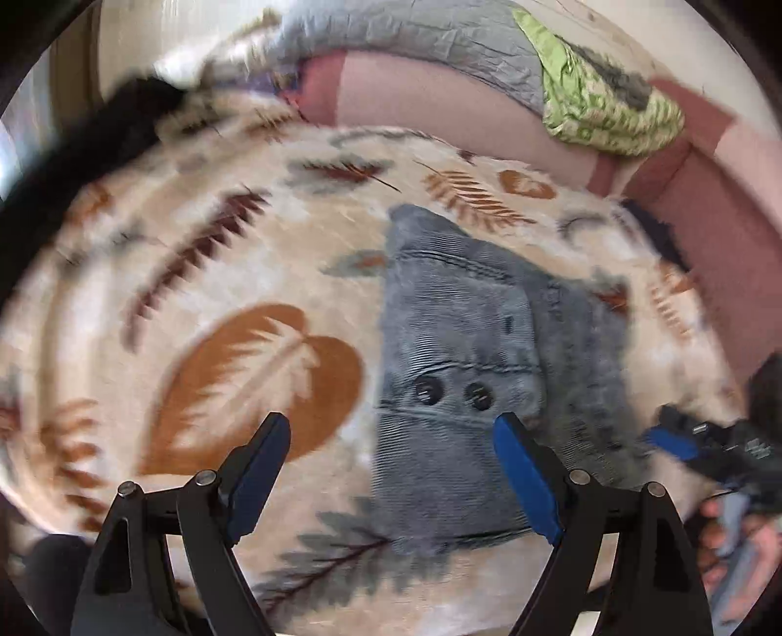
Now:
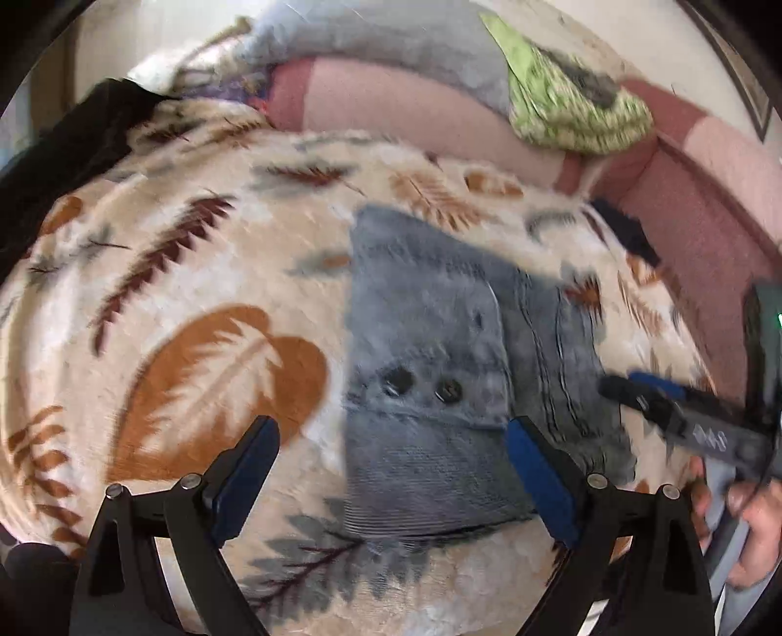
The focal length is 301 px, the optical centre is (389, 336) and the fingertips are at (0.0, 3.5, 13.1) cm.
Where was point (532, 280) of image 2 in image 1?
[564, 286]
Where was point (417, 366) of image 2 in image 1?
[448, 371]
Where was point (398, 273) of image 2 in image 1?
[431, 277]
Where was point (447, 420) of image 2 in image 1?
[476, 427]
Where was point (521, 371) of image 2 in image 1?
[551, 378]
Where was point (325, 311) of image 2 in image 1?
[362, 312]
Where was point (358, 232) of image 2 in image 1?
[394, 232]
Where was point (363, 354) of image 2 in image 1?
[395, 358]
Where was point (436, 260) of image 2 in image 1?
[469, 264]
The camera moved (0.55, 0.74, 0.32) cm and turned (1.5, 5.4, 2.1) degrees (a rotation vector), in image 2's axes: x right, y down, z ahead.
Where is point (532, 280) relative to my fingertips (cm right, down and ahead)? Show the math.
Same point in image 1: (564, 286)
Lens distortion: too large to triangulate
Estimated depth: about 22.3 cm
Right of the camera: about 11.6 cm
Down from the camera: about -4.6 cm
From the fingertips = (right, down, depth) - fingertips = (11.6, -4.6, 22.3) - (0.0, 3.5, 13.1) = (11.6, -8.1, 9.2) cm
Would closing now pinch that exact spot? no
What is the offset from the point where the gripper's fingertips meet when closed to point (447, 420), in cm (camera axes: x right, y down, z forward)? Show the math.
Same point in image 1: (476, 427)
Lens distortion: too large to triangulate
Estimated depth: about 13.2 cm
Right of the camera: about 2.7 cm
Down from the camera: about 3.9 cm
From the fingertips = (right, down, depth) - fingertips = (2.7, 3.9, 13.2) - (0.0, 3.5, 13.1) = (2.7, 0.4, 0.1) cm
Would closing now pinch that exact spot? maybe
